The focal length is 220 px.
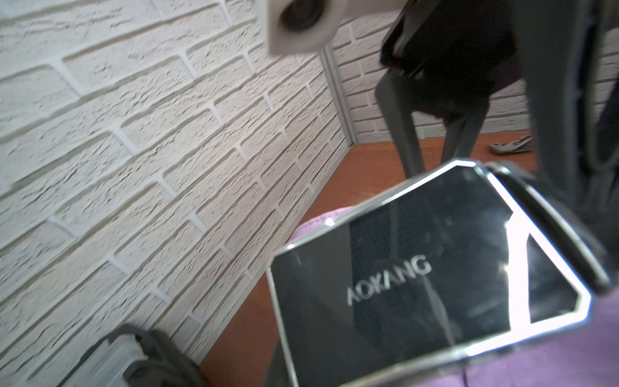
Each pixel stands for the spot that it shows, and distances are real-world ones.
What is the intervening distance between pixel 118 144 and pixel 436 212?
459mm

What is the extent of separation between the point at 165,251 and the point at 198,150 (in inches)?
7.78

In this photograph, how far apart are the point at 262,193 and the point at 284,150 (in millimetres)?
138

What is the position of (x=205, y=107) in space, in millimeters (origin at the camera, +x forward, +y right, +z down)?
(454, -207, -181)

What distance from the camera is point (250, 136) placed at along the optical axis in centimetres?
54.1

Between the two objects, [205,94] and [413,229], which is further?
[205,94]

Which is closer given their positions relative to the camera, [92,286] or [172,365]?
[172,365]

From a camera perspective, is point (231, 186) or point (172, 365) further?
point (231, 186)

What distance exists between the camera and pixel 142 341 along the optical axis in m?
0.339

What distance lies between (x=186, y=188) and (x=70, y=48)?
242 mm

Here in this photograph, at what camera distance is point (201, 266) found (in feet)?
1.549

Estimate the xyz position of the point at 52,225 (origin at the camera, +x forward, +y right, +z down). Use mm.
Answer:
(310, -362, 35)

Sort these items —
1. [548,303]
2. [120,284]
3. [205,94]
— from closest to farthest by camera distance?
[548,303] → [120,284] → [205,94]

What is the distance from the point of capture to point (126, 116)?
14.18 inches

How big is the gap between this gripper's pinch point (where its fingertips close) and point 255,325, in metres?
0.419

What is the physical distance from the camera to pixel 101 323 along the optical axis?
35.8 centimetres

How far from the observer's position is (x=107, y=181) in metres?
0.350

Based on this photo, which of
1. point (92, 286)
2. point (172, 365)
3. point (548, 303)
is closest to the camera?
point (548, 303)

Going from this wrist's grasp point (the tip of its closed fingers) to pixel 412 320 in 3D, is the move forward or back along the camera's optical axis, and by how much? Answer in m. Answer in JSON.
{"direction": "back", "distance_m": 0.032}

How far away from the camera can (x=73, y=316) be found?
333 mm

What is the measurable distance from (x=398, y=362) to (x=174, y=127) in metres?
0.479

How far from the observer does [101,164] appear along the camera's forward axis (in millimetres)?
343

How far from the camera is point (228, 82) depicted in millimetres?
487

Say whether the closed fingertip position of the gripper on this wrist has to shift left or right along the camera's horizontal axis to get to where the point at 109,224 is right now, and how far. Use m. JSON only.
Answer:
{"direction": "left", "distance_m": 0.321}

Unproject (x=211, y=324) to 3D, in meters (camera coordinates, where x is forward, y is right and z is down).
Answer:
(0.496, -0.212, 0.266)

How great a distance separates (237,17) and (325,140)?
400mm

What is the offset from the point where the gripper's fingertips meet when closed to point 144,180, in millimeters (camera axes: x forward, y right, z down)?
(291, -285, -83)
